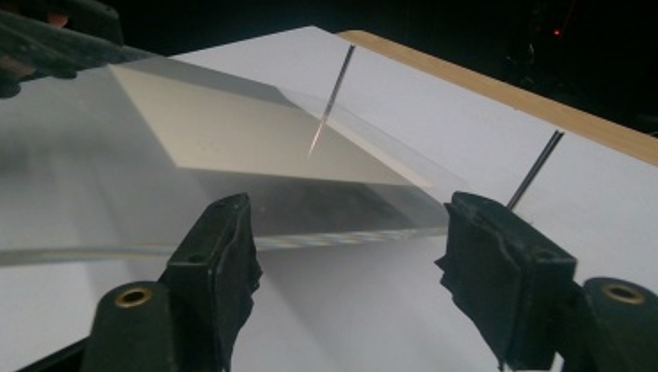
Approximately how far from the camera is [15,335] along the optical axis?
0.205 metres

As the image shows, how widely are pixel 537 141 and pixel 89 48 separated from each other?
15.06 inches

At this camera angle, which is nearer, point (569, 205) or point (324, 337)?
point (324, 337)

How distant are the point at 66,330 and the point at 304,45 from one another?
496mm

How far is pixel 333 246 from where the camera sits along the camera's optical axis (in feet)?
0.864

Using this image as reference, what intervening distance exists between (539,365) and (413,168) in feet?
0.889

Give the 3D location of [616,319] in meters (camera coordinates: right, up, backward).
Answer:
(0.042, -0.020, -0.057)

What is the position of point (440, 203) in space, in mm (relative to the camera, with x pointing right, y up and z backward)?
(85, -14, -298)

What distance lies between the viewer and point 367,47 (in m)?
0.642

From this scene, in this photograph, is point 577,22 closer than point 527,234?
No

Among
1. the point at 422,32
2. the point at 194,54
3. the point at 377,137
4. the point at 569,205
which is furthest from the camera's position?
the point at 422,32

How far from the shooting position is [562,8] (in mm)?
1745

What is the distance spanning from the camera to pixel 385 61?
1.785 feet

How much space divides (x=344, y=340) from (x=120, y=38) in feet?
0.821

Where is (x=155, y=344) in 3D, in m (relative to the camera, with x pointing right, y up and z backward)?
(-0.024, -0.022, -0.053)

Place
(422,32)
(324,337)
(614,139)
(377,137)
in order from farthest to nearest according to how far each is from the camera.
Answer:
1. (422,32)
2. (614,139)
3. (377,137)
4. (324,337)

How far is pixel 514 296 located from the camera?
0.233 feet

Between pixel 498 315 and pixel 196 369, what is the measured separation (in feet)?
0.193

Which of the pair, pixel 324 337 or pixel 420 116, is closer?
pixel 324 337

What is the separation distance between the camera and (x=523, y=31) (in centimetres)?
173.8

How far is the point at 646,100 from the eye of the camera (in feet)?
5.175

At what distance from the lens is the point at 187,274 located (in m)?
0.066

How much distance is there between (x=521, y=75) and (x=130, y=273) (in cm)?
194.8
